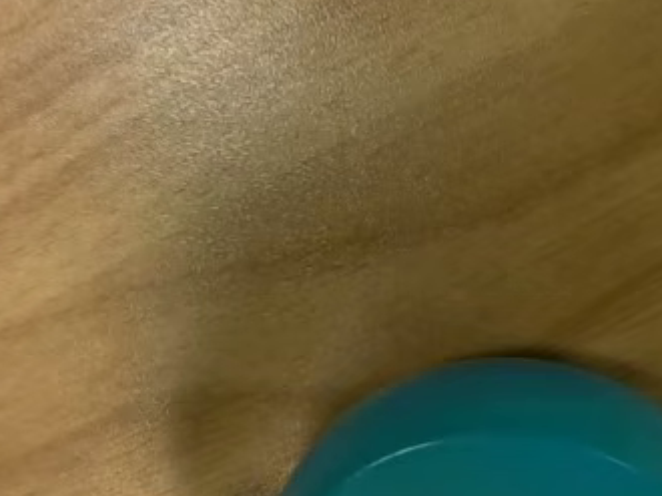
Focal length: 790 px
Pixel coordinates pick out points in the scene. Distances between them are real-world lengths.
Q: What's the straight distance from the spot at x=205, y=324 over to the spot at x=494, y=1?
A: It comes to 54 millimeters.
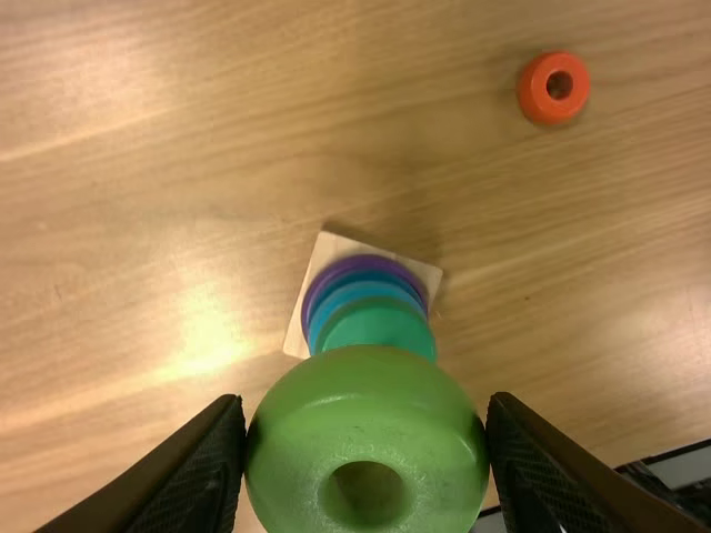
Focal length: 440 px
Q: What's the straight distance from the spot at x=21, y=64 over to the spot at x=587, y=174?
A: It comes to 362 millimeters.
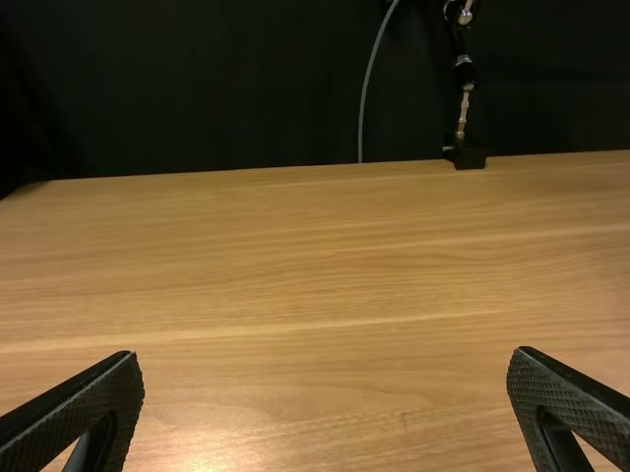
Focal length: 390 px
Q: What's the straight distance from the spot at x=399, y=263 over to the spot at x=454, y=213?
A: It comes to 129 millimeters.
